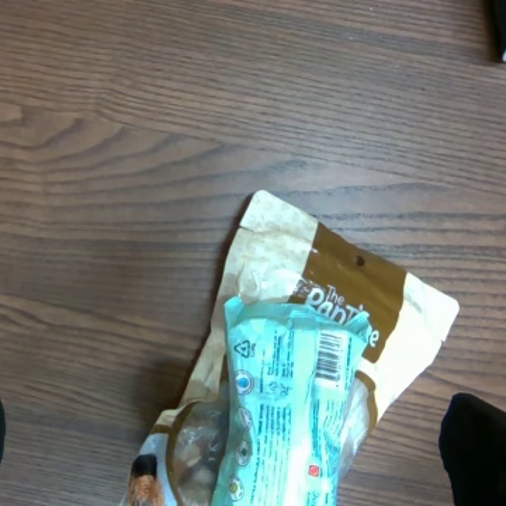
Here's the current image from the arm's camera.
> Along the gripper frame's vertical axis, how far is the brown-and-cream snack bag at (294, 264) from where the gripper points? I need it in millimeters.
49 down
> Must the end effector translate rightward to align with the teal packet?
yes
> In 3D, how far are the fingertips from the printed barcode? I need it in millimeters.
163
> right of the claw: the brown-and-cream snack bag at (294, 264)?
yes
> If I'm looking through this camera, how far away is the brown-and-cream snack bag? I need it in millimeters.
262
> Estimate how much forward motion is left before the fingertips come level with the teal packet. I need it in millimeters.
125
